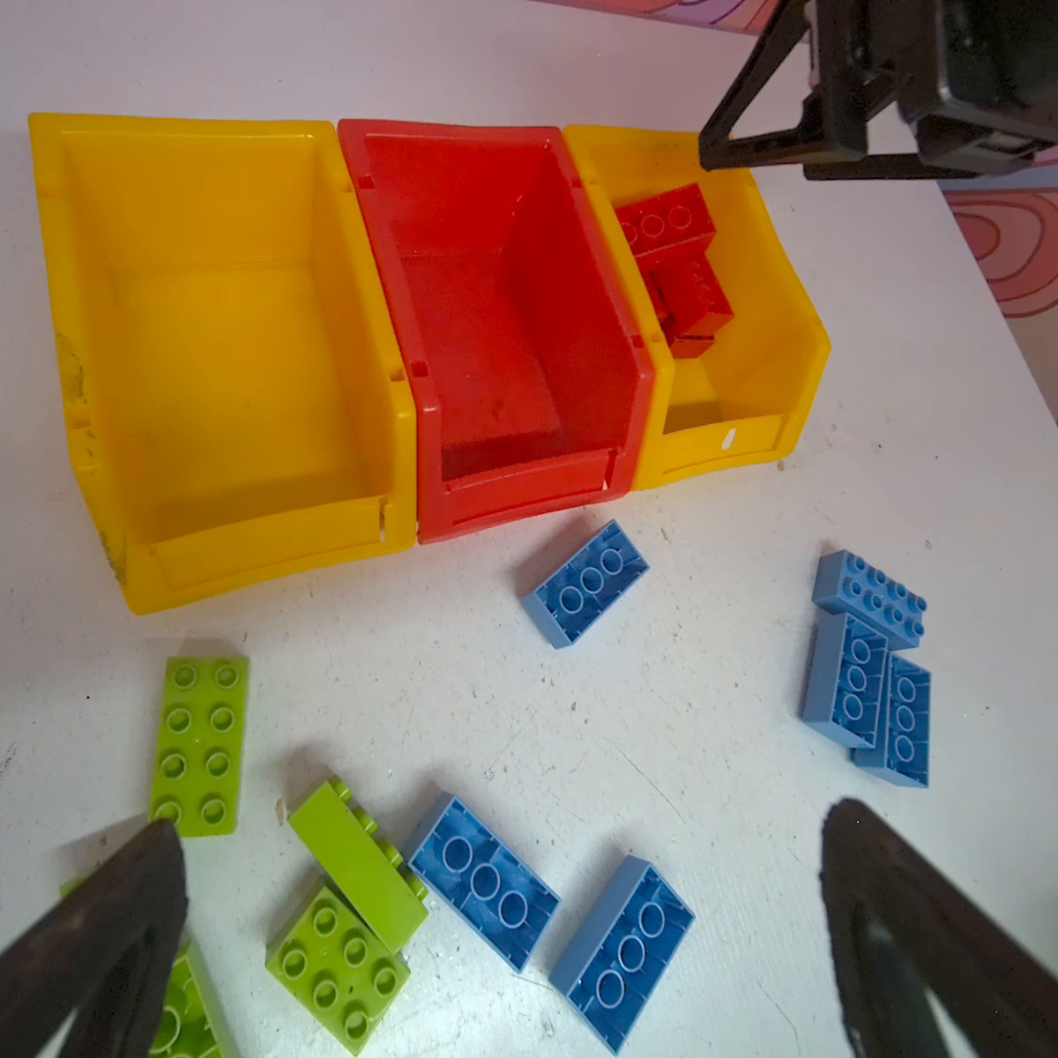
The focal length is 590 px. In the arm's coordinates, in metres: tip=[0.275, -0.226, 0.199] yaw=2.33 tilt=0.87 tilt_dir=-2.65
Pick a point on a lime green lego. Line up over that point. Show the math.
Lime green lego: pixel (334, 964)
Spot straight below the gripper: (343, 801)
Error right in the picture ≈ 0.001 m
Error up in the picture ≈ -0.054 m
Picture right, in the arm's axes = (cos(yaw), sin(yaw)) = (cos(2.33), sin(2.33)) = (-0.688, 0.725)
Picture up, in the arm's axes = (-sin(yaw), cos(yaw)) = (-0.725, -0.688)
Move = error right × picture right + error up × picture up = 0.001 × (-0.688, 0.725) + (-0.054) × (-0.725, -0.688) = (0.038, 0.038) m
Target = tip + move = (0.275, -0.226) + (0.038, 0.038) = (0.313, -0.188) m
Length of the move = √(0.038² + 0.038²) = 0.054 m
Lined up already (within 0.02 m)? 0.054 ≥ 0.02, so no
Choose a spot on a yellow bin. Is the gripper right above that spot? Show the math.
Yellow bin: pixel (234, 383)
Spot straight below the gripper: (343, 801)
Error right in the picture ≈ -0.066 m
Error up in the picture ≈ 0.181 m
Picture right, in the arm's axes = (cos(yaw), sin(yaw)) = (cos(2.33), sin(2.33)) = (-0.688, 0.725)
Picture up, in the arm's axes = (-sin(yaw), cos(yaw)) = (-0.725, -0.688)
Move = error right × picture right + error up × picture up = -0.066 × (-0.688, 0.725) + 0.181 × (-0.725, -0.688) = (-0.086, -0.172) m
Target = tip + move = (0.275, -0.226) + (-0.086, -0.172) = (0.189, -0.398) m
Length of the move = √((-0.086)² + (-0.172)²) = 0.192 m
Lined up (within 0.02 m)? 0.192 ≥ 0.02, so no
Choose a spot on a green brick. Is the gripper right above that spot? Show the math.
Green brick: pixel (204, 692)
Spot straight below the gripper: (343, 801)
Error right in the picture ≈ -0.058 m
Error up in the picture ≈ 0.039 m
Picture right, in the arm's axes = (cos(yaw), sin(yaw)) = (cos(2.33), sin(2.33)) = (-0.688, 0.725)
Picture up, in the arm's axes = (-sin(yaw), cos(yaw)) = (-0.725, -0.688)
Move = error right × picture right + error up × picture up = -0.058 × (-0.688, 0.725) + 0.039 × (-0.725, -0.688) = (0.012, -0.069) m
Target = tip + move = (0.275, -0.226) + (0.012, -0.069) = (0.287, -0.295) m
Length of the move = √(0.012² + (-0.069)²) = 0.070 m
Lined up (within 0.02 m)? 0.070 ≥ 0.02, so no
